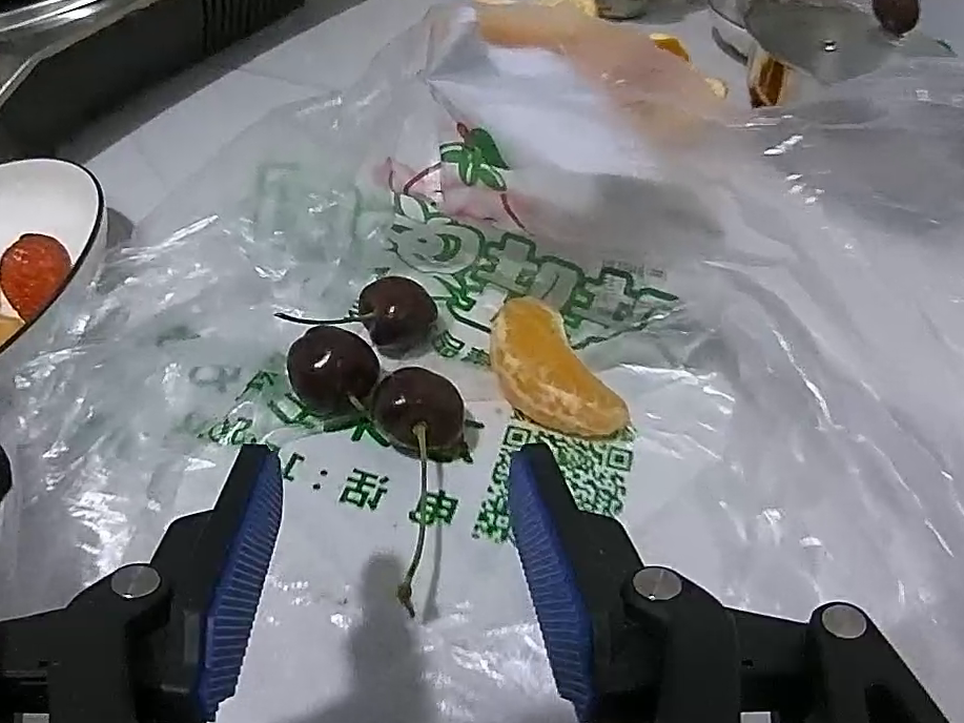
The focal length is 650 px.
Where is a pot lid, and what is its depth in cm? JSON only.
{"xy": [840, 39], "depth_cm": 25.7}
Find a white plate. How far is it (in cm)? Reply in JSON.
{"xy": [67, 186], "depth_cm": 29.0}
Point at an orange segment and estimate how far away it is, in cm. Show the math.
Location: (551, 375)
Opposite edges: (511, 406), (578, 357)
Size in the image = √((578 − 511)² + (406 − 357)²) = 83 px
Physical size ≈ 2.6 cm
Distance = focal length × physical size ÷ size in the image = 650 × 2.6 ÷ 83 = 20.4 cm
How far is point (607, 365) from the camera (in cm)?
21.1
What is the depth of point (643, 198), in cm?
18.8
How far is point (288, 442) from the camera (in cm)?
20.3
